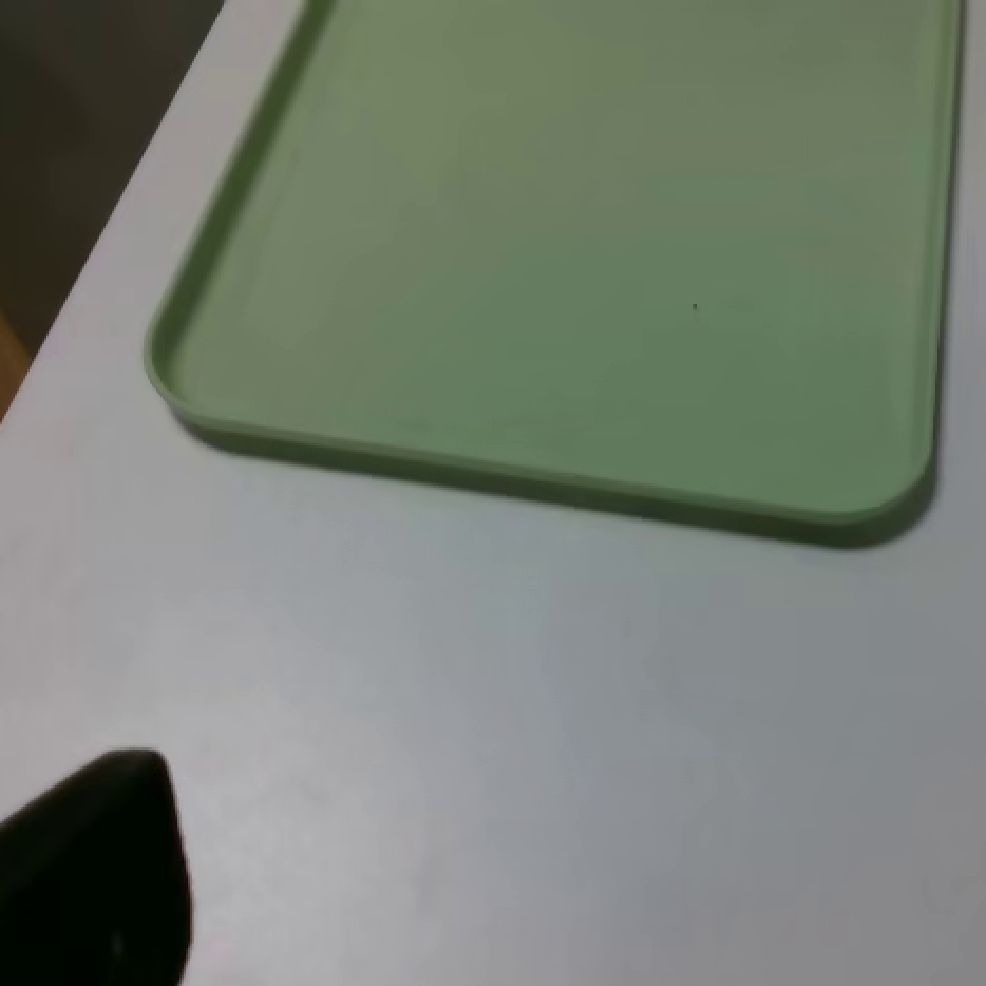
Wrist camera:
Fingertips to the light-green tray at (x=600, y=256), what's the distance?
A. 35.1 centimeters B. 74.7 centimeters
A

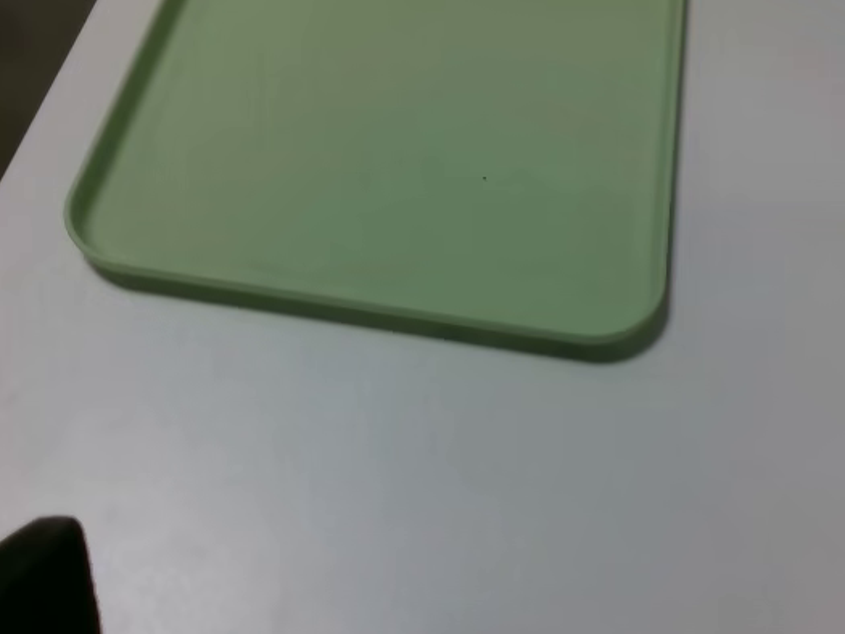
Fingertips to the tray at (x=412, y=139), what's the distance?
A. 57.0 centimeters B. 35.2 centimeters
B

